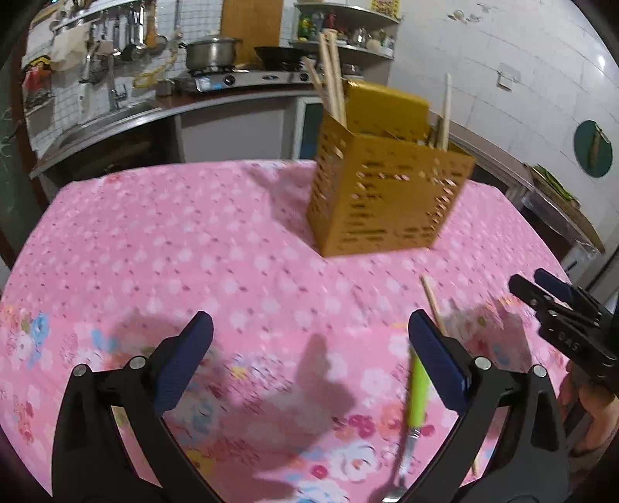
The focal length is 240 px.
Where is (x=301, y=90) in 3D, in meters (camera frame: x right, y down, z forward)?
(-0.035, -0.754, 0.982)

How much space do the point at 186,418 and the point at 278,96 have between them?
1133 millimetres

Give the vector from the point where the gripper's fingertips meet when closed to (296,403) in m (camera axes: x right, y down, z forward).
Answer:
(-0.008, 0.075, 0.011)

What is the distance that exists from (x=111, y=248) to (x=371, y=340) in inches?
11.28

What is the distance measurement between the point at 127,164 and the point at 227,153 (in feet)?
1.533

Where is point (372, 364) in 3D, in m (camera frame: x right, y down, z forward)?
(0.050, 0.093, 0.169)

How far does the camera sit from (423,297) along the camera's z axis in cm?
22.2

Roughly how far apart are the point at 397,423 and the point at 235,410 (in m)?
0.118

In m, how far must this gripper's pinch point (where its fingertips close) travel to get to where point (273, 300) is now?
0.077

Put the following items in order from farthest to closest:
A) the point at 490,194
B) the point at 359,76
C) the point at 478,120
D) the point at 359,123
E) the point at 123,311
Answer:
the point at 359,76 → the point at 478,120 → the point at 490,194 → the point at 359,123 → the point at 123,311

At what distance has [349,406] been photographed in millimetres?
143

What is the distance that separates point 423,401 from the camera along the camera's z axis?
0.455 ft

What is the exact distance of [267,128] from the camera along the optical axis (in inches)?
42.48

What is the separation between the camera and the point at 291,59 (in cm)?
99.3

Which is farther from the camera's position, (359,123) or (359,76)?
(359,76)

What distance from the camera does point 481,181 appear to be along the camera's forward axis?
850 millimetres

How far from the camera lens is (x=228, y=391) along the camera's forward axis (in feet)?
0.458

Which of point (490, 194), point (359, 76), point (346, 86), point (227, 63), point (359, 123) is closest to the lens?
point (346, 86)

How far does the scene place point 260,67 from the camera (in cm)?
104.1

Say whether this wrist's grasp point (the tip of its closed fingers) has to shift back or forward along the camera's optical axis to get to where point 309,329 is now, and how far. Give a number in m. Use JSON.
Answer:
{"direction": "forward", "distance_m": 0.054}

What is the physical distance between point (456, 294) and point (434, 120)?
1172 mm

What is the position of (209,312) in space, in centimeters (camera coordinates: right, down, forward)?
(-8.3, 5.5, 18.0)

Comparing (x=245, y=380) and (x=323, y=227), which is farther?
(x=323, y=227)

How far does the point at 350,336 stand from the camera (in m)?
0.185

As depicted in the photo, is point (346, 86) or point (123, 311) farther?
point (346, 86)

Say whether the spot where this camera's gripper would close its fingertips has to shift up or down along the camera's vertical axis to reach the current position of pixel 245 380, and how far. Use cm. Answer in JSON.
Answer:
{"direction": "down", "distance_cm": 6.1}

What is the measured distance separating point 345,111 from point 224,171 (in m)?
0.205
